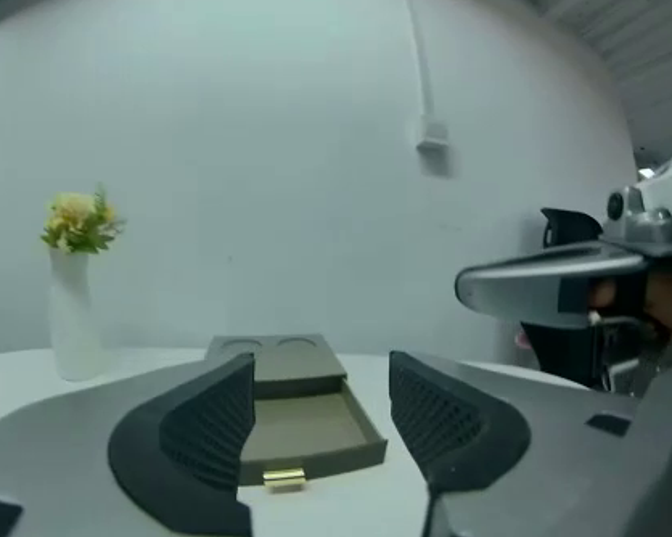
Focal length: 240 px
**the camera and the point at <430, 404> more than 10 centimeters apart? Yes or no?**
no

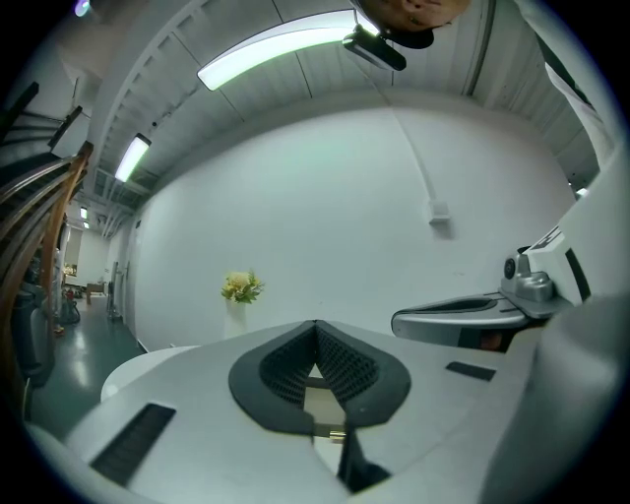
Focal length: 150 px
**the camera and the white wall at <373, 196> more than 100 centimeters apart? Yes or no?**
no

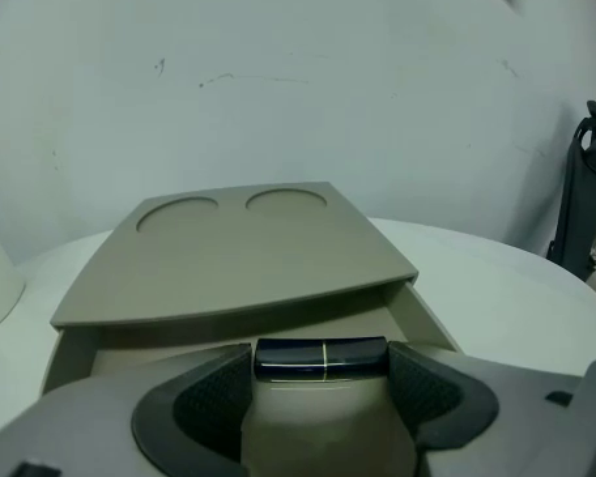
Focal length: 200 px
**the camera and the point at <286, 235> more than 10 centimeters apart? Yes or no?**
yes

